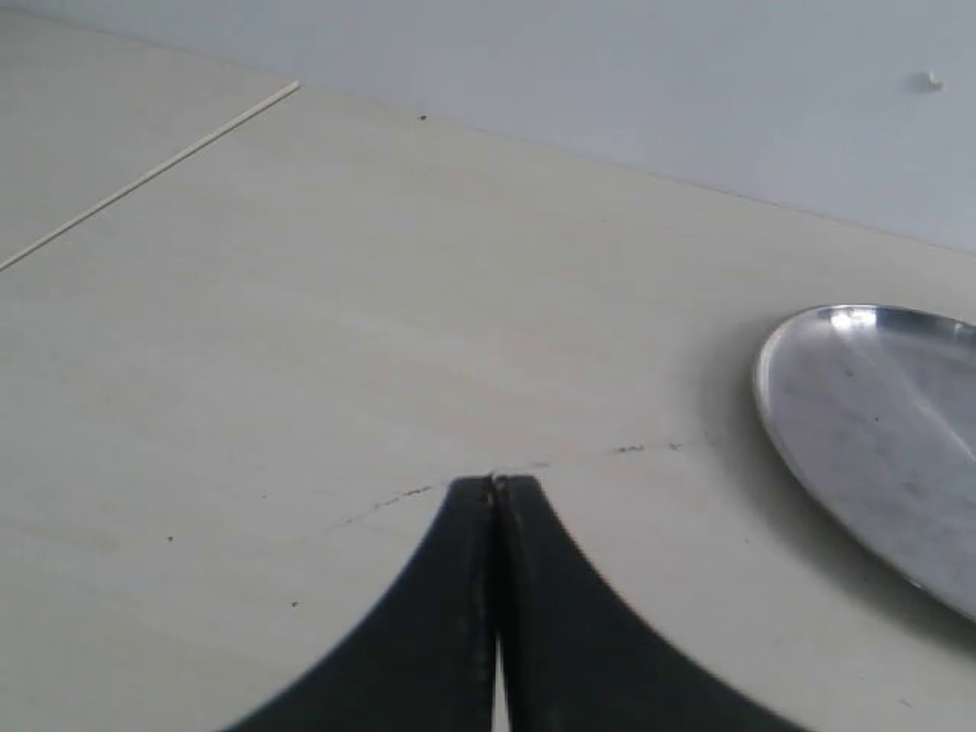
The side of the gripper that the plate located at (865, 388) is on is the right.
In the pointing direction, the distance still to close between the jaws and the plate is 30.9 cm.
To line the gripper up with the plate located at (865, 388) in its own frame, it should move 22.4 cm to the right and 11.7 cm down.
